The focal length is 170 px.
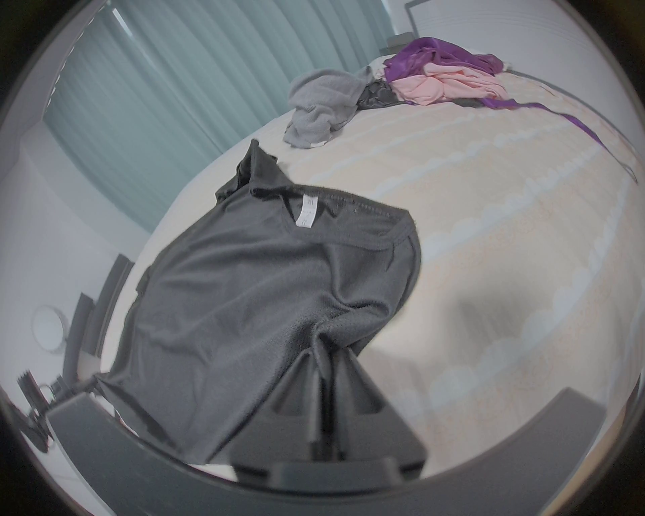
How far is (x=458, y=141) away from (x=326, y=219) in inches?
7.16

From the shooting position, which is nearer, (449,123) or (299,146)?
(449,123)

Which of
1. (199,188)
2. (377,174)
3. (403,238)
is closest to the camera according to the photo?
(403,238)

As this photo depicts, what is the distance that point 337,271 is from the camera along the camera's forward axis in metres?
0.113

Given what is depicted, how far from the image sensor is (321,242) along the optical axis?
131mm

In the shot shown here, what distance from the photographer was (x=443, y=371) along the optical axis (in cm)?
6.6

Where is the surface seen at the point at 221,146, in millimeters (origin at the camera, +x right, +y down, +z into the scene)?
(-871, -968, 1218)

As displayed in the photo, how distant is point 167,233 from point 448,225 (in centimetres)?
74.6

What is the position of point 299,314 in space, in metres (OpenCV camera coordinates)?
(-0.014, 0.036, 0.108)

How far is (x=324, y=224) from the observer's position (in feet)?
0.486

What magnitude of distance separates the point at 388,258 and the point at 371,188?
0.082 metres

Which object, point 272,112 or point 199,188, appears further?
point 272,112

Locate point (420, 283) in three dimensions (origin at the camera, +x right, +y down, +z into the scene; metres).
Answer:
(0.059, 0.015, 0.095)

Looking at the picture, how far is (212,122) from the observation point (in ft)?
3.400

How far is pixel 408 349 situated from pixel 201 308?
0.639ft

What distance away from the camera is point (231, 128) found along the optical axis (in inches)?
44.09

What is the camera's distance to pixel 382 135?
21.0 centimetres

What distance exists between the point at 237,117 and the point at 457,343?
169.9cm

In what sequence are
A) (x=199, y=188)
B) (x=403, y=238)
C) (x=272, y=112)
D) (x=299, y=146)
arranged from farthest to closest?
(x=272, y=112) → (x=199, y=188) → (x=299, y=146) → (x=403, y=238)

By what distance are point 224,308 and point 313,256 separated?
0.092m

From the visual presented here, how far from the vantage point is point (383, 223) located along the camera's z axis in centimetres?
12.4

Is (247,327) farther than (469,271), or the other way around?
(247,327)

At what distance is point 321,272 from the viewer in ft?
0.404
